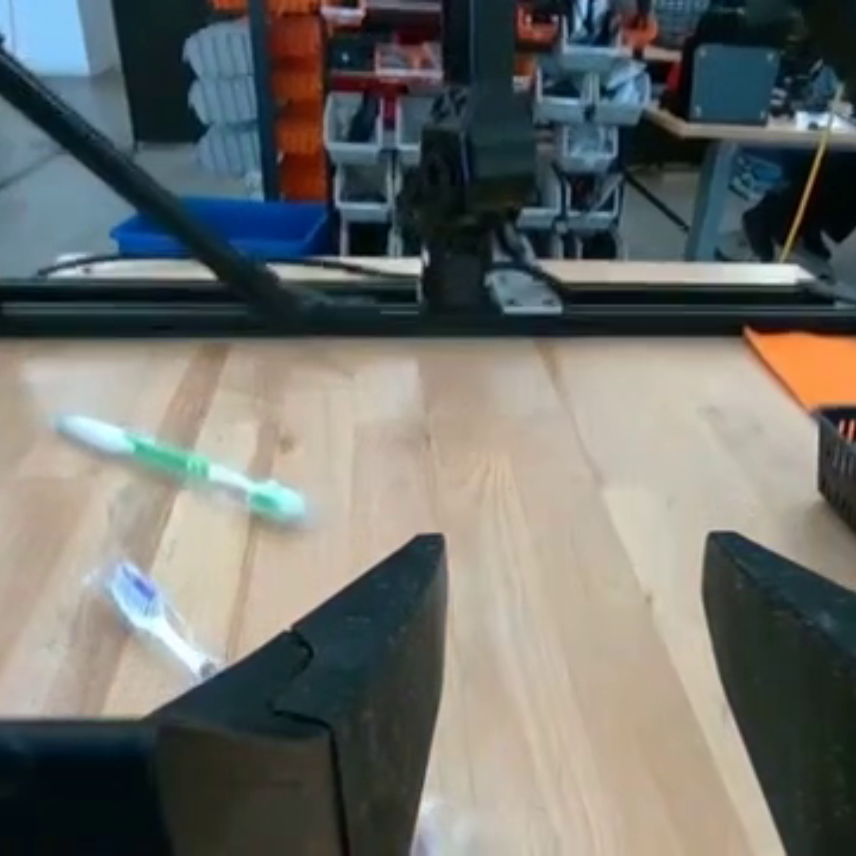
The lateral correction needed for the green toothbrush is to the left.
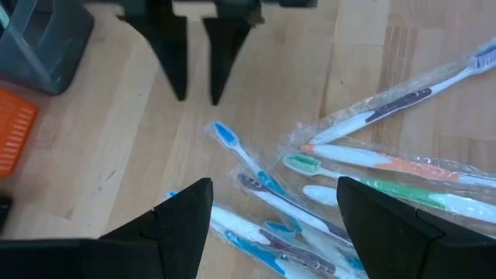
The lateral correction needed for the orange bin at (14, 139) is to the left.
